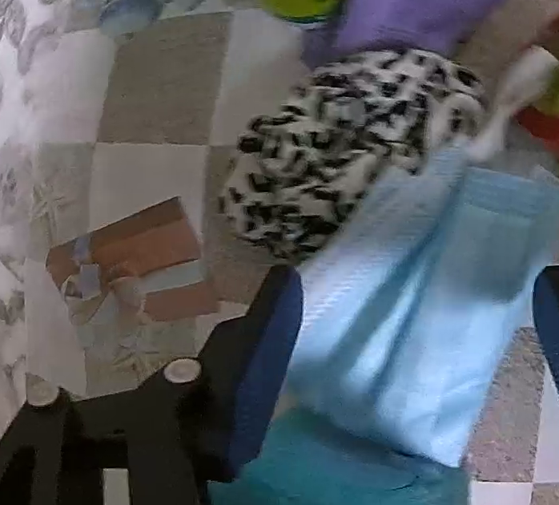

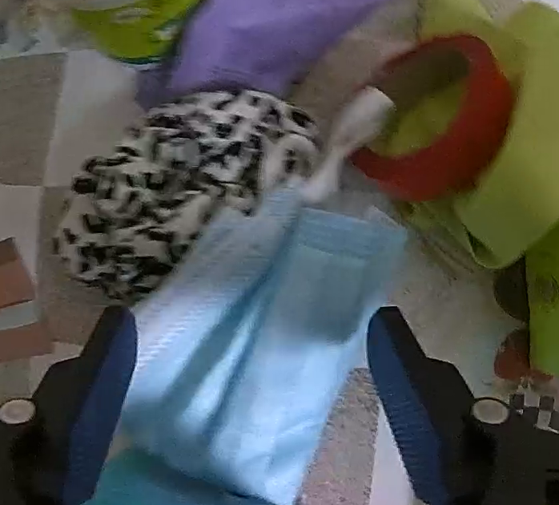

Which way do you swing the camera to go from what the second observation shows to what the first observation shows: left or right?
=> left
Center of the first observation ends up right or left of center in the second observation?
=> left
